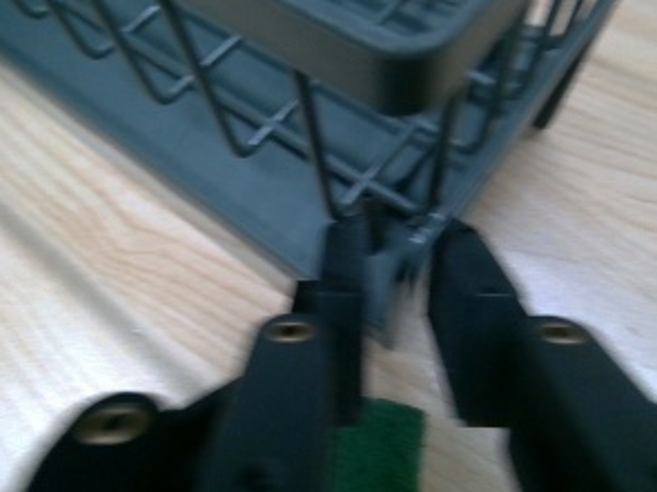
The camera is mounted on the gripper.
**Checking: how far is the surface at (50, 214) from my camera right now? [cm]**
16.6 centimeters or so.

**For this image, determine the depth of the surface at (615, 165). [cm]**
15.2 centimeters.

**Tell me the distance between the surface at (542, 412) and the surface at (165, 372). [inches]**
Just about 4.3 inches.

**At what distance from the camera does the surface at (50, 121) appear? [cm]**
About 18.4 centimeters from the camera.

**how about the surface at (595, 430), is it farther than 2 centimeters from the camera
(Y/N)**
Y

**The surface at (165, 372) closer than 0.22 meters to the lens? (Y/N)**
Y

